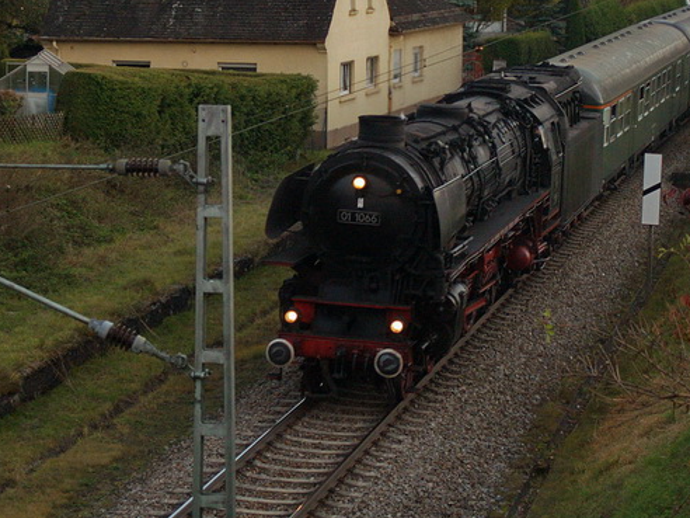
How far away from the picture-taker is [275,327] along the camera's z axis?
21.1 metres

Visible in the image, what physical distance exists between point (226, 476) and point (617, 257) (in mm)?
17034

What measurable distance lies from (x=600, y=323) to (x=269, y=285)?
599cm

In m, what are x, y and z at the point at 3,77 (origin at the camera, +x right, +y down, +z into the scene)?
(-8.63, -4.58, 33.40)

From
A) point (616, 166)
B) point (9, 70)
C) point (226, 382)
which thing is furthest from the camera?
point (9, 70)

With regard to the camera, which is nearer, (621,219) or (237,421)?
(237,421)

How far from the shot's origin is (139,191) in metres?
26.6

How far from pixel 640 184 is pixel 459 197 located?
15.7m

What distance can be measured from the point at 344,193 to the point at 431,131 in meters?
2.49

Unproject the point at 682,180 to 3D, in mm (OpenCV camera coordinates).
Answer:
(7822, -1824, 30632)

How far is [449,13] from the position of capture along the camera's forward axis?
45144mm

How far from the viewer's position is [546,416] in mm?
17431

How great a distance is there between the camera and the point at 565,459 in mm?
15715

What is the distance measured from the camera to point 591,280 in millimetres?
23256

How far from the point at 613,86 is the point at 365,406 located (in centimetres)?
1305

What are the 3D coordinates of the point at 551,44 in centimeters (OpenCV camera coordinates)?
(802, -832, 5103)

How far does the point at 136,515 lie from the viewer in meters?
13.9

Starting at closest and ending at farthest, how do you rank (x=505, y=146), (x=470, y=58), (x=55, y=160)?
(x=505, y=146)
(x=55, y=160)
(x=470, y=58)

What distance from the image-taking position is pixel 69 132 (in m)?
28.0

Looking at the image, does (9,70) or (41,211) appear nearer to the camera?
(41,211)

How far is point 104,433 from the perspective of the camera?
54.7 feet

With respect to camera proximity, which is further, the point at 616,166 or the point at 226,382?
the point at 616,166

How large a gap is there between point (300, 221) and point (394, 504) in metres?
4.72
